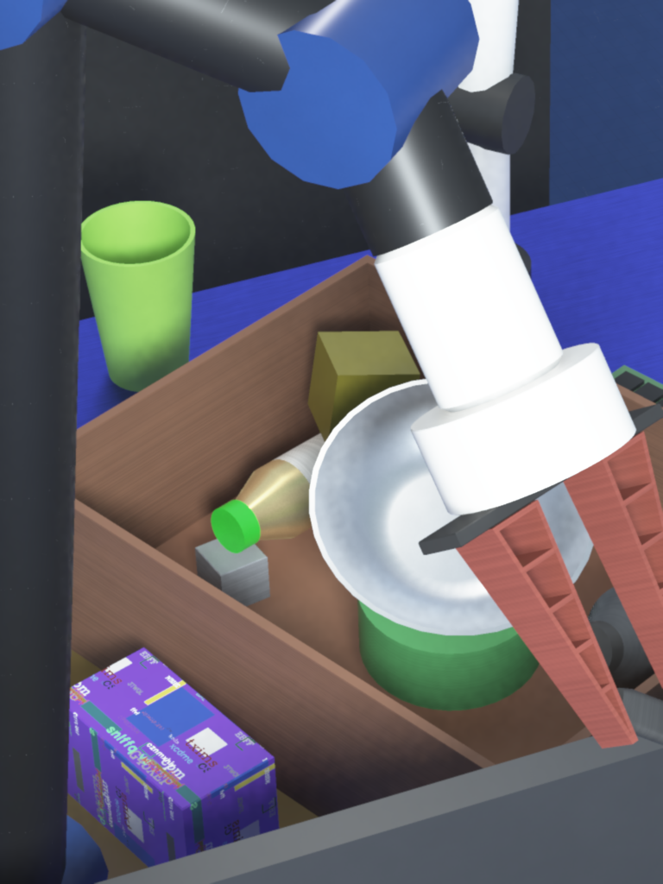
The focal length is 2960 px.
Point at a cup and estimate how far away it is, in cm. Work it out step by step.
Location: (141, 288)
Opposite edges: (90, 296), (191, 296)
Apparent span = 191 − 90 = 101 px
True span ≈ 6.7 cm
Distance = focal length × true span / apparent span = 2960 × 6.7 / 101 = 196.4 cm
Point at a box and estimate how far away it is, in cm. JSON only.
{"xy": [165, 764], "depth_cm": 160.4}
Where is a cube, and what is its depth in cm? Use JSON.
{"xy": [355, 372], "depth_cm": 179.4}
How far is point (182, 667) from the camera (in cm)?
170.6
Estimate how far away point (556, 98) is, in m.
4.00
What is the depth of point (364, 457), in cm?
172.0
